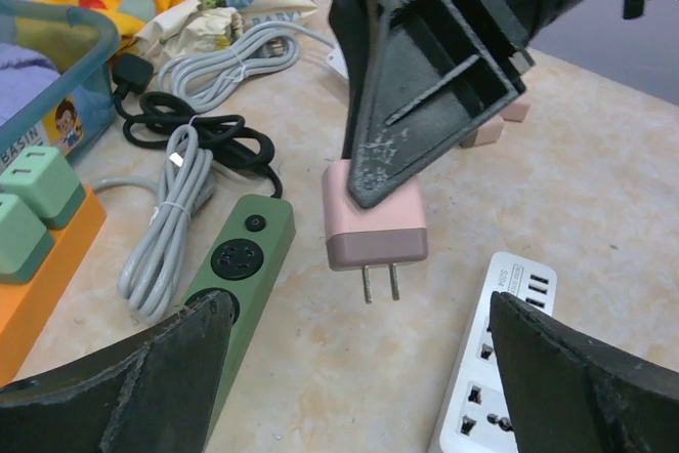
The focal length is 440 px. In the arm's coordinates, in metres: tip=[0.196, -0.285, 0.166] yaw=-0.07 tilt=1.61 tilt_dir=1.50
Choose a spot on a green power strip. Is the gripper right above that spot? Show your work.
Green power strip: pixel (236, 256)
Where the gripper would land: (351, 452)
Error right in the image ~ -0.084 m
Error up in the image ~ 0.118 m
Image right, in the arm's axes = (cos(yaw), sin(yaw)) = (cos(-0.07), sin(-0.07)) = (0.998, -0.070)
Image up, in the arm's axes = (-sin(yaw), cos(yaw)) = (0.070, 0.998)
Move = error right * image right + error up * image up = -0.084 * (0.998, -0.070) + 0.118 * (0.070, 0.998) = (-0.076, 0.124) m
Target = tip + move = (0.196, -0.285) + (-0.076, 0.124) = (0.120, -0.161) m
Length of the move = sqrt((-0.076)**2 + 0.124**2) = 0.145 m
Lined up (within 0.02 m)? 0.145 >= 0.02, so no
